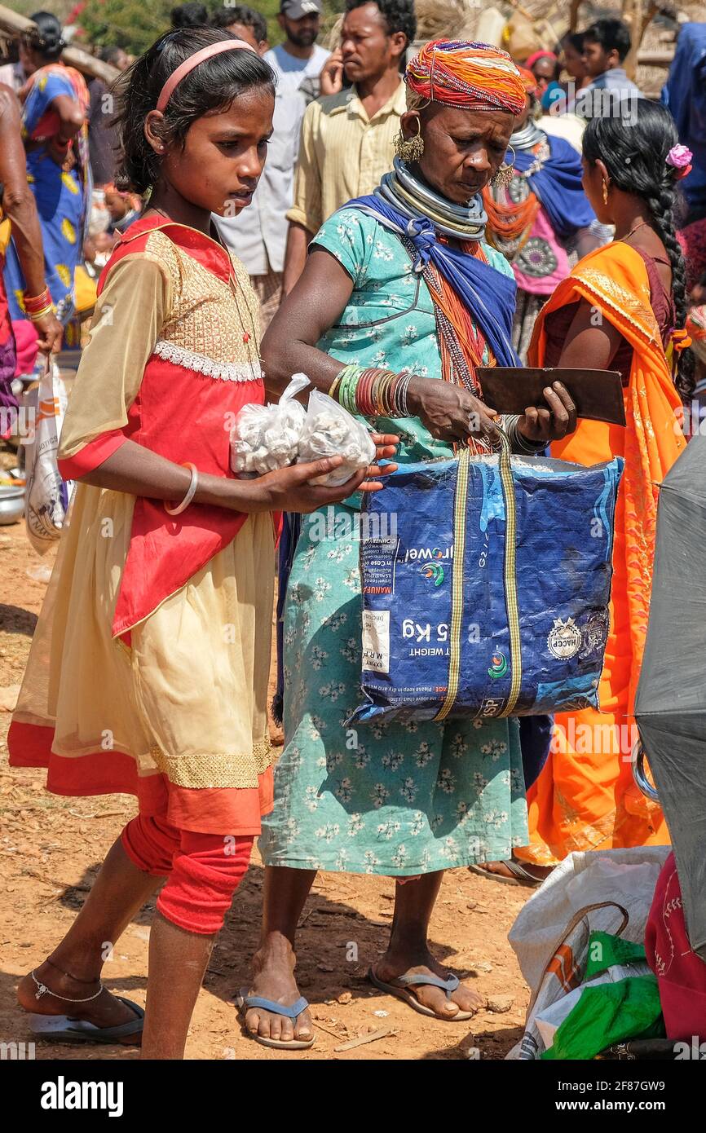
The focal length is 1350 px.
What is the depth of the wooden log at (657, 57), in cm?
1396.1
